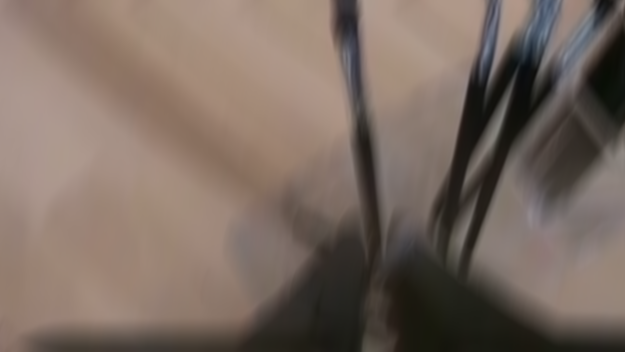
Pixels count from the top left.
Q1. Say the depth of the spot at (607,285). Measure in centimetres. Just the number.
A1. 21.2

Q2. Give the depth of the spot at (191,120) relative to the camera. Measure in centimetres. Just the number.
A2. 23.5

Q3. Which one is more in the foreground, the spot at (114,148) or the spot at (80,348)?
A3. spot at (80,348)

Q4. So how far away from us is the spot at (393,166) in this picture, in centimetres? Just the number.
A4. 22.6

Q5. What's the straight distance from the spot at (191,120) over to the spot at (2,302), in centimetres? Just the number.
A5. 12.7

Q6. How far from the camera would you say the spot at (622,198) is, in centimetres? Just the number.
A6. 21.7

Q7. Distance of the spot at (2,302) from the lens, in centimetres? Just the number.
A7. 22.5

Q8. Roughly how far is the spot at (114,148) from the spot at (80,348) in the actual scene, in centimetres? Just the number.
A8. 21.8

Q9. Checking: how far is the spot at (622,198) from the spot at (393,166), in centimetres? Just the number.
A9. 11.6

